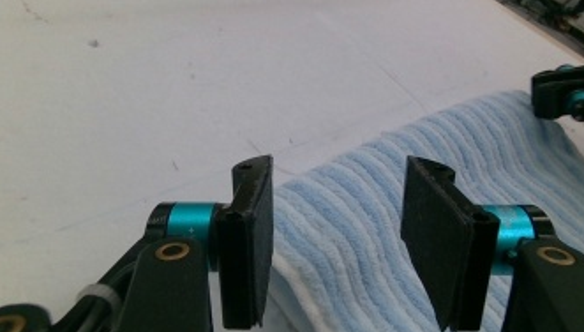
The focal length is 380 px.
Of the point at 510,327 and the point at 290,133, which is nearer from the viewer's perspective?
the point at 510,327

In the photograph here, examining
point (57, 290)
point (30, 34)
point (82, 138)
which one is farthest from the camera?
point (30, 34)

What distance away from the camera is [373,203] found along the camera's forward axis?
17.3cm

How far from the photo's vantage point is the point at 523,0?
2.85m

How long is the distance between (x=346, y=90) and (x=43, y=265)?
0.20 m

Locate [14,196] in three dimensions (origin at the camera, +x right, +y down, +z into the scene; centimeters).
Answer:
(-10.7, 1.2, 15.0)

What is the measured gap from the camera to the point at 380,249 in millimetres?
164

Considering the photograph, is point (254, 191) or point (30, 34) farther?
point (30, 34)

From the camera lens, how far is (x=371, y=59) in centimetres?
30.8

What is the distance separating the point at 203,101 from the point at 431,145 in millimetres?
131

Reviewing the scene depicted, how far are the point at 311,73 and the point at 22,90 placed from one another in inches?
6.60

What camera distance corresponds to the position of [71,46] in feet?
0.71

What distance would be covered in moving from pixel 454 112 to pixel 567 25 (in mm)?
3254

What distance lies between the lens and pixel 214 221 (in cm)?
7.8

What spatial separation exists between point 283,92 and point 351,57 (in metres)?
0.09

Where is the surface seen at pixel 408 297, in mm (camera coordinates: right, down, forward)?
(49, 55, 159)

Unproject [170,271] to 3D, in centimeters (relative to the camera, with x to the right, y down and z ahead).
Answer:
(-2.0, 1.7, 6.3)

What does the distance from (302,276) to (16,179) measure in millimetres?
121

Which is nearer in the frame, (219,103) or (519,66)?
(219,103)

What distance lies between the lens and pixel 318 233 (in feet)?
0.50

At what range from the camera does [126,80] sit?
21.1 cm

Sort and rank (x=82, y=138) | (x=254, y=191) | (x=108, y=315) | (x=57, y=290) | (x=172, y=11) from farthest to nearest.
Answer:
(x=172, y=11), (x=82, y=138), (x=57, y=290), (x=254, y=191), (x=108, y=315)

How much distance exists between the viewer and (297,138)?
218 millimetres
